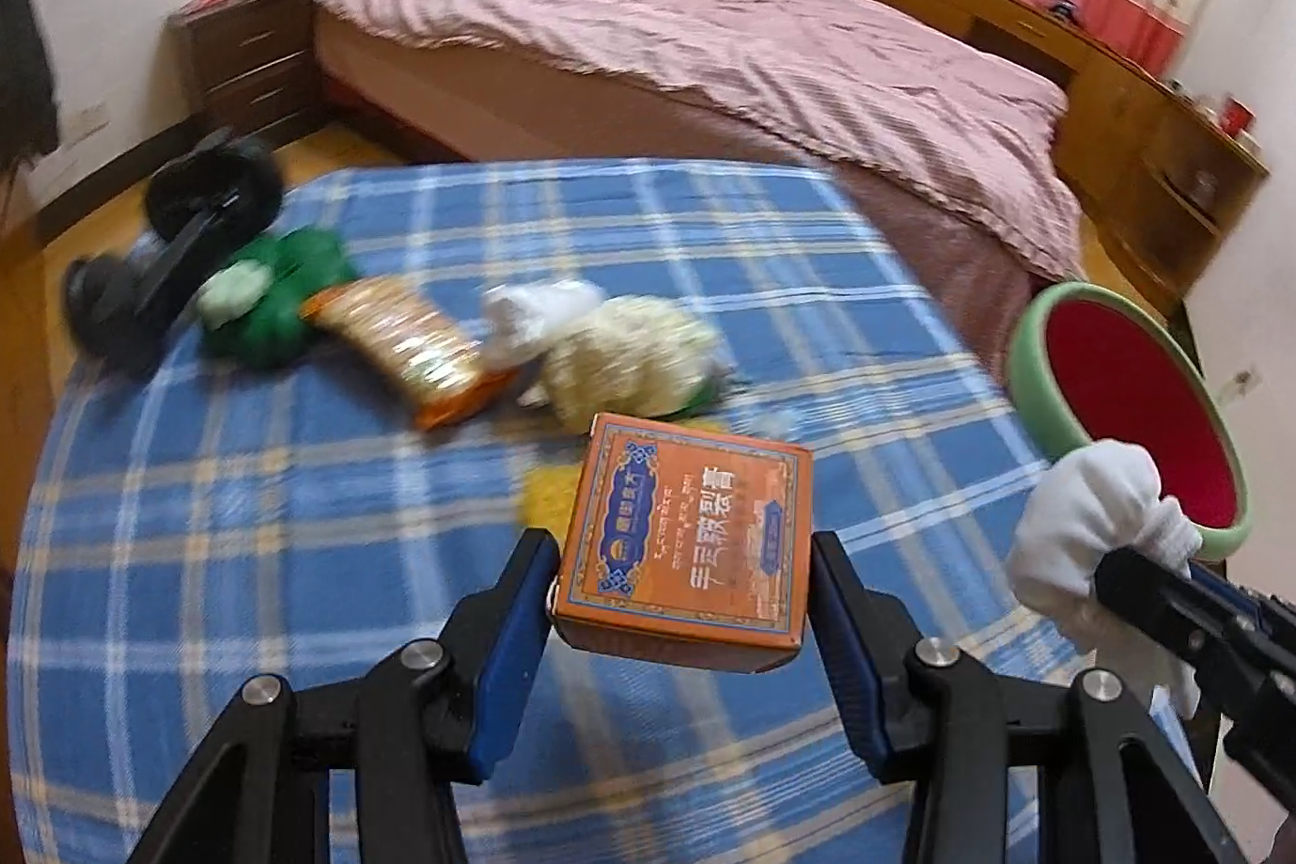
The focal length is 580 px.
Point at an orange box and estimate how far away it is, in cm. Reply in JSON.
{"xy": [686, 551], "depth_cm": 10.5}
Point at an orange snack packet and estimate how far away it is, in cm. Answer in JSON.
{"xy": [383, 318], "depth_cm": 23.5}
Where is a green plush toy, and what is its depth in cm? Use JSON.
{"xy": [248, 305], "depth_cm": 21.3}
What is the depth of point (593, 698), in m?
0.18
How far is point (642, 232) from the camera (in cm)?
35.3
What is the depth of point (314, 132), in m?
1.40
